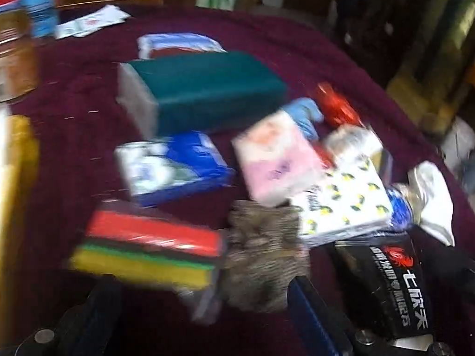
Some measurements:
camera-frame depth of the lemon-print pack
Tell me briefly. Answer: 0.184 m from the camera.
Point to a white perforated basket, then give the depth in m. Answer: This image doesn't seem to have a white perforated basket in it.
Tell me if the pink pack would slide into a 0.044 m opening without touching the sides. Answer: Nope
